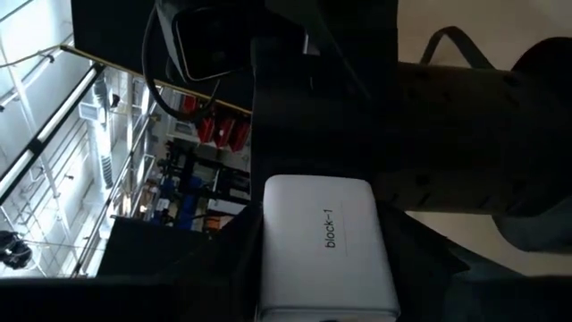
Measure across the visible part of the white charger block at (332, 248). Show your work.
True size ≈ 3.5 cm
Opposite edges: (263, 248), (384, 248)
Size in the image = 384 − 263 = 121 px
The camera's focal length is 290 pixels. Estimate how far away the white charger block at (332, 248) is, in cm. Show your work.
Depth = focal length × true size ÷ size in the image = 290 × 3.5 ÷ 121 = 8.4 cm
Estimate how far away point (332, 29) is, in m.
0.105
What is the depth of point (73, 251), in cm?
428.4
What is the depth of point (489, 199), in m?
0.116
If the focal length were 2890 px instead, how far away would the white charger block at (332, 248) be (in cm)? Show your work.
Depth = focal length × true size ÷ size in the image = 2890 × 3.5 ÷ 121 = 83.6 cm
